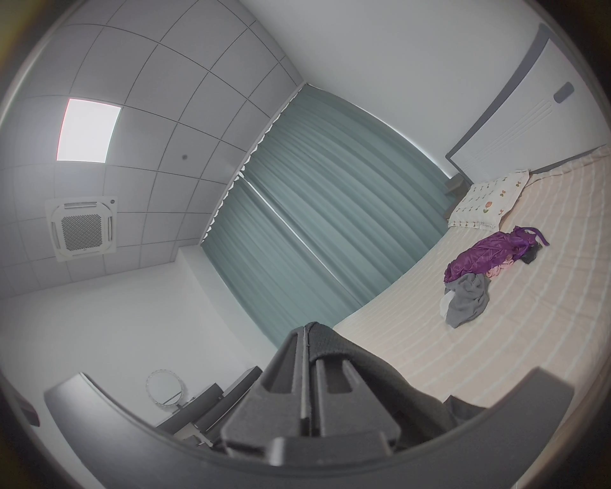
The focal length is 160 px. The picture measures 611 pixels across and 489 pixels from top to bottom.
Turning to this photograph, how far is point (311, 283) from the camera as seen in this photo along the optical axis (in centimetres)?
205.5

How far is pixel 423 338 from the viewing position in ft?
1.796

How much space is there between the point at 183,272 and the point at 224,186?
1.689 metres

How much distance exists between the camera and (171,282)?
231.8 centimetres

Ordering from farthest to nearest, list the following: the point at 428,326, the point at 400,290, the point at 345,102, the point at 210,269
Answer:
the point at 210,269 → the point at 345,102 → the point at 400,290 → the point at 428,326

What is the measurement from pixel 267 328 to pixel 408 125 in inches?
127.02

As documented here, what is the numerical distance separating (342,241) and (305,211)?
0.566 m

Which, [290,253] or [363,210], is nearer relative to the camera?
[363,210]

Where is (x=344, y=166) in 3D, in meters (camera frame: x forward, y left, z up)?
(1.744, -0.446, 0.897)

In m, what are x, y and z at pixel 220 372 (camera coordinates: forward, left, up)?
(1.857, 1.235, -1.844)

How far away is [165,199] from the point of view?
67.83 inches

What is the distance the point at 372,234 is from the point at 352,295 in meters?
0.741

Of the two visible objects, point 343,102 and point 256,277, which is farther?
point 256,277

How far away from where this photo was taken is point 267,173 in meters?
2.150

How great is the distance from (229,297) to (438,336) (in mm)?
2849

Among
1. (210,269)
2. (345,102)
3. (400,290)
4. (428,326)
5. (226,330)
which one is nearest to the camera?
(428,326)

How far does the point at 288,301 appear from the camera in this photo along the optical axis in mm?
2231

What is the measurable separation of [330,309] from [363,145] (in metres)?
2.010

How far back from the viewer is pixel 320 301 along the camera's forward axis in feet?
6.658

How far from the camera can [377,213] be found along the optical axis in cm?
166.5

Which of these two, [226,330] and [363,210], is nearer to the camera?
[363,210]

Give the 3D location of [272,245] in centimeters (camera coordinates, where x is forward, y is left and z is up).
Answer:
(222.4, 44.3, -1.5)

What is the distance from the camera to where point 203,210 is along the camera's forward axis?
2408mm
